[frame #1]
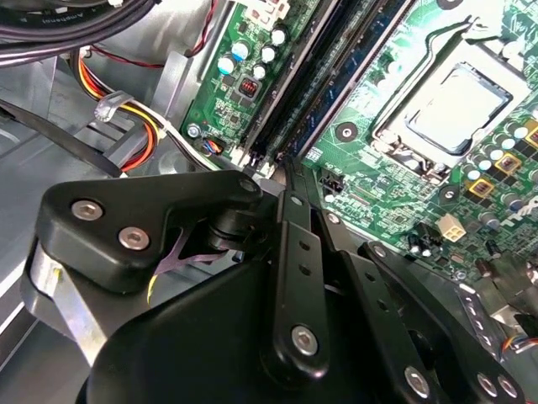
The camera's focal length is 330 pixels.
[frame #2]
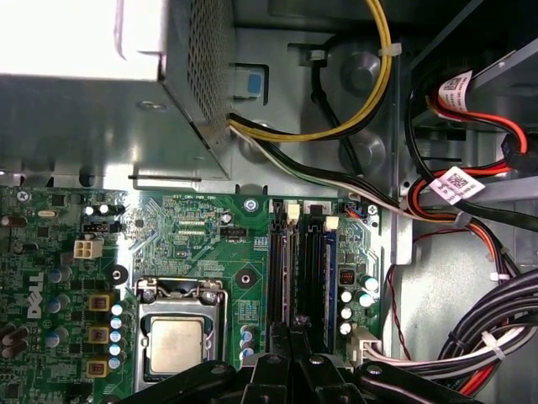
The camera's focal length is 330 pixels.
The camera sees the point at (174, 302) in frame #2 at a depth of 18.9 centimeters.
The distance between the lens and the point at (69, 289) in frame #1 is 7.1 centimeters.
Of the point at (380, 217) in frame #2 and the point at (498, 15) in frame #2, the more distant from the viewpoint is the point at (380, 217) in frame #2.
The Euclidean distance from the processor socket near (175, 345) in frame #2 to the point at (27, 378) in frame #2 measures 8.8 centimeters.
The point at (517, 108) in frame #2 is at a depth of 16.7 centimeters.
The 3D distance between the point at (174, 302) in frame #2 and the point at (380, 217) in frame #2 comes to 13.2 centimeters.
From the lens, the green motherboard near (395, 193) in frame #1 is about 20.2 centimeters away.
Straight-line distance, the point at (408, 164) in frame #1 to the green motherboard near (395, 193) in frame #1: 2.1 centimeters.
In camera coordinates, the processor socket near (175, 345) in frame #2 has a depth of 18.7 centimeters.
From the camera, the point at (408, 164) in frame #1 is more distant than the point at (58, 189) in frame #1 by 11.3 centimeters.
